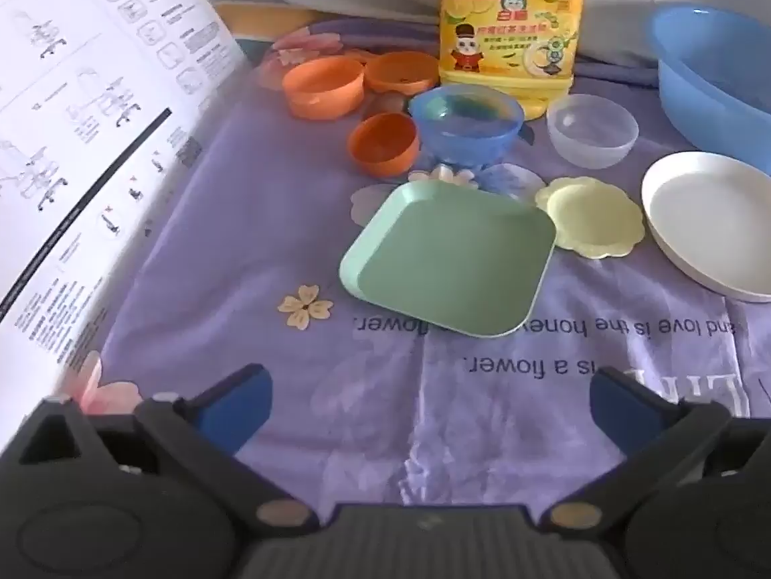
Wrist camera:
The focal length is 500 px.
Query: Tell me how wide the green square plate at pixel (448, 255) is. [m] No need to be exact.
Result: The real width of the green square plate at pixel (448, 255) is roughly 0.14 meters.
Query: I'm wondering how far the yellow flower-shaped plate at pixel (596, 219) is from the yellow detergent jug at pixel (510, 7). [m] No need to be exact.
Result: Between the yellow detergent jug at pixel (510, 7) and the yellow flower-shaped plate at pixel (596, 219), the distance is 0.23 meters.
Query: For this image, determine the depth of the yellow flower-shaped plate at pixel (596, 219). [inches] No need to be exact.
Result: The camera sees the yellow flower-shaped plate at pixel (596, 219) at a depth of 16 inches.
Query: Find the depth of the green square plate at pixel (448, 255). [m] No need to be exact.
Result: Seen from the camera, the green square plate at pixel (448, 255) lies at a depth of 0.39 meters.
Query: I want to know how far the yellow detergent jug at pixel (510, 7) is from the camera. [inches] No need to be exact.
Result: In this image, the depth of the yellow detergent jug at pixel (510, 7) is roughly 18 inches.
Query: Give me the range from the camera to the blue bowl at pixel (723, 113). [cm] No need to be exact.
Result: The blue bowl at pixel (723, 113) lies at roughly 41 centimeters from the camera.
